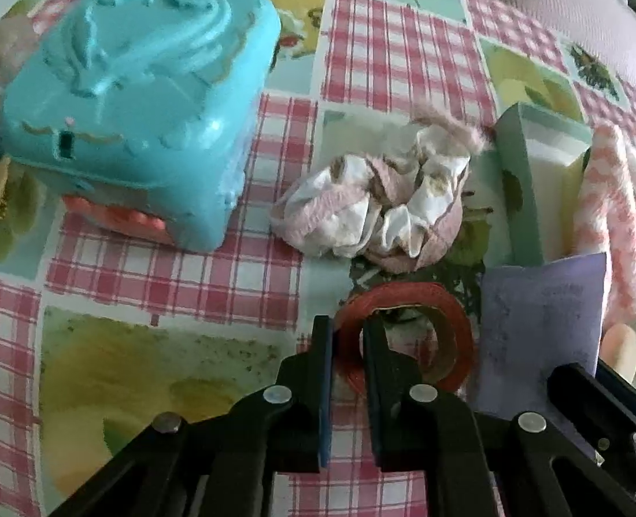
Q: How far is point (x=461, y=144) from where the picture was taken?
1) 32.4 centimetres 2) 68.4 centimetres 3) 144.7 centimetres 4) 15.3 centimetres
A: 4
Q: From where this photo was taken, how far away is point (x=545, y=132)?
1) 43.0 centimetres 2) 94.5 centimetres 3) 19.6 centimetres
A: 3
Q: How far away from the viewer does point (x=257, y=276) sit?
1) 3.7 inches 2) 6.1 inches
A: 2
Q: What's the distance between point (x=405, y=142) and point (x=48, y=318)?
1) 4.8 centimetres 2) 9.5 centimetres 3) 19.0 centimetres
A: 3
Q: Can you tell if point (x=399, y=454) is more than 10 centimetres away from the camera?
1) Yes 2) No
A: 2
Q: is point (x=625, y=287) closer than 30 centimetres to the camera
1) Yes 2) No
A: 1
